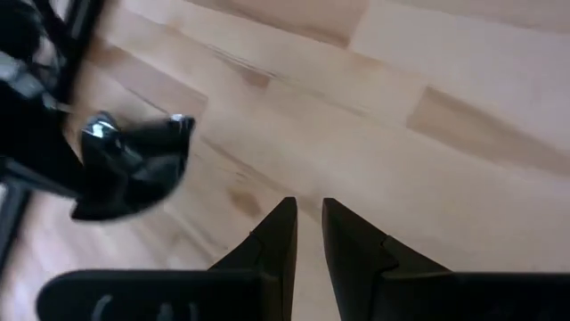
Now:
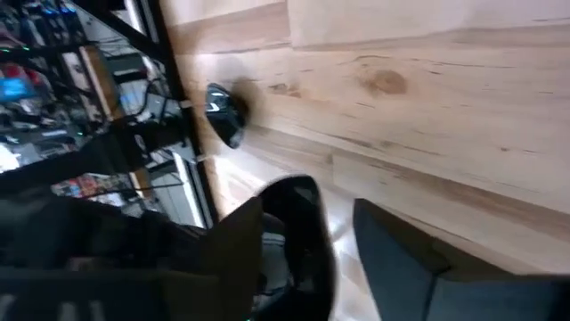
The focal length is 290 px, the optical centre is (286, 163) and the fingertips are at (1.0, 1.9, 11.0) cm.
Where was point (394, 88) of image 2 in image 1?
[248, 209]
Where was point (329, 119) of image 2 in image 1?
[192, 204]
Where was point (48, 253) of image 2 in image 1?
out of view
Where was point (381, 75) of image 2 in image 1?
[245, 195]
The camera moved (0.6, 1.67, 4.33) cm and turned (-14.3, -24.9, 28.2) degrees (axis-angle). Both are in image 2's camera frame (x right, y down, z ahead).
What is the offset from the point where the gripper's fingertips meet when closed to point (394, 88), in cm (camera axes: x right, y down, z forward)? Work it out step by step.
Match in image 1: (248, 209)
Lens distortion: small
Corrected for the turn = (248, 209) rotated by (14.3, 24.9, -28.2) degrees = (382, 119)
Parallax in y = 119 - 88 = 31 px
Pixels from centre = 119 - 163 = -44 px
Depth = (focal length * move down - pixels from centre * move ahead) / parallax = (290 * 1.67 - (-44) * 4.33) / 31 = (484.3 - (-190.52)) / 31 = 674.82 / 31 = 21.8 cm
Right of the camera = (x - centre x) * depth / focal length = (394 - 286) * 21.8 / 290 = 8.1 cm
Down from the camera = (y - centre y) * depth / focal length = (88 - 163) * 21.8 / 290 = -5.6 cm
From the fingertips = (right, down, depth) - fingertips = (8.1, -5.6, 21.8) - (1.0, 1.9, 11.0) = (7.1, -7.5, 10.8) cm
Between the fingers? no
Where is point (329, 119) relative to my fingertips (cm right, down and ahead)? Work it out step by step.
Match in image 1: (192, 204)
Lens distortion: small
Corrected for the turn = (192, 204) rotated by (14.3, 24.9, -28.2) degrees = (329, 140)
Parallax in y = 140 - 119 = 21 px
Pixels from centre = 140 - 163 = -23 px
Depth = (focal length * move down - pixels from centre * move ahead) / parallax = (290 * 1.67 - (-23) * 4.33) / 21 = (484.3 - (-99.59)) / 21 = 583.89 / 21 = 27.8 cm
Right of the camera = (x - centre x) * depth / focal length = (329 - 286) * 27.8 / 290 = 4.1 cm
Down from the camera = (y - centre y) * depth / focal length = (119 - 163) * 27.8 / 290 = -4.2 cm
From the fingertips = (right, down, depth) - fingertips = (4.1, -4.2, 27.8) - (1.0, 1.9, 11.0) = (3.1, -6.1, 16.8) cm
Between the fingers? no
